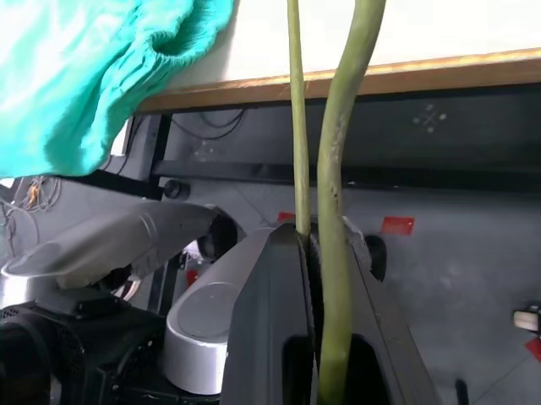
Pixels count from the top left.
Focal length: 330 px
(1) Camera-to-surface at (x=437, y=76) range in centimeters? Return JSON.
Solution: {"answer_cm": 17.3}
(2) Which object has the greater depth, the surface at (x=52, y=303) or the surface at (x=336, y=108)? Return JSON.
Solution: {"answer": "surface at (x=52, y=303)"}
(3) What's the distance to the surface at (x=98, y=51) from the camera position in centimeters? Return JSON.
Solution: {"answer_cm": 22.9}
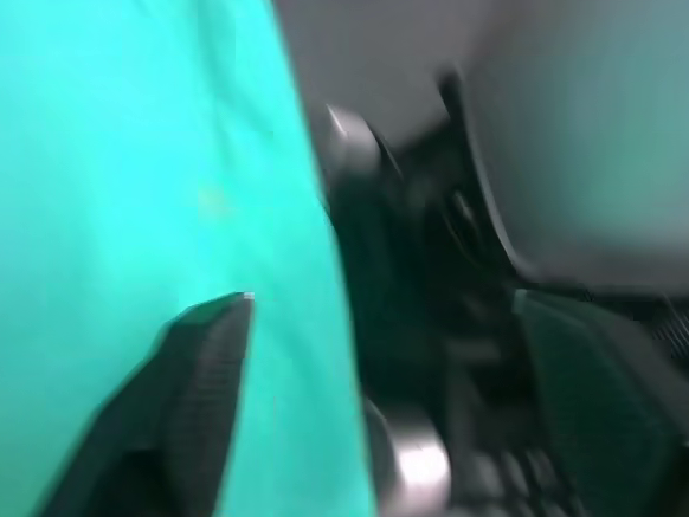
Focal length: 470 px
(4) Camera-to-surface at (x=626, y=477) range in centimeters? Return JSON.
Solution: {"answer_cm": 6.8}
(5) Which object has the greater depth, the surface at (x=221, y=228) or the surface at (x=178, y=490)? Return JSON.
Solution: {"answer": "surface at (x=221, y=228)"}
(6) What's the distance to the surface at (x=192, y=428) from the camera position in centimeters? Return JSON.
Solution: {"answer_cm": 7.1}
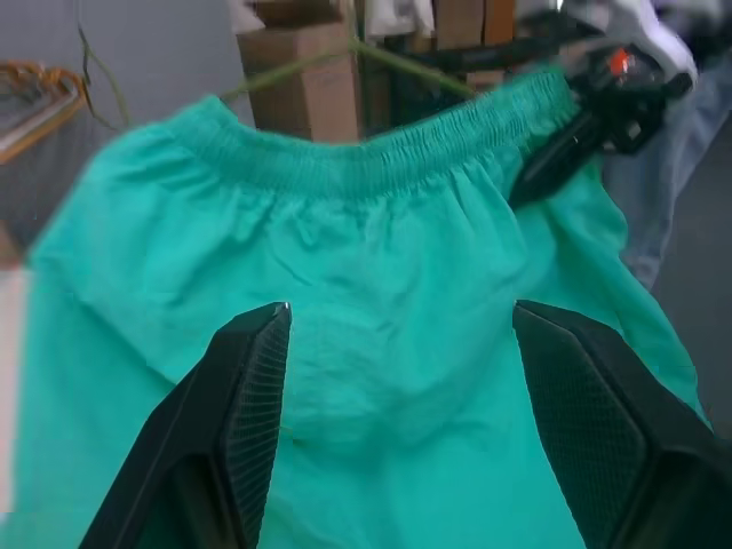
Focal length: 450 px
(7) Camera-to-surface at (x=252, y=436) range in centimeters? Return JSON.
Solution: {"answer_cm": 7.3}
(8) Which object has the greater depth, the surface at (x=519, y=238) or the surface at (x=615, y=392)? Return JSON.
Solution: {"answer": "surface at (x=519, y=238)"}
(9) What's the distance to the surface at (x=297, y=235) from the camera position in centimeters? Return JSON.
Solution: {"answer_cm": 25.8}
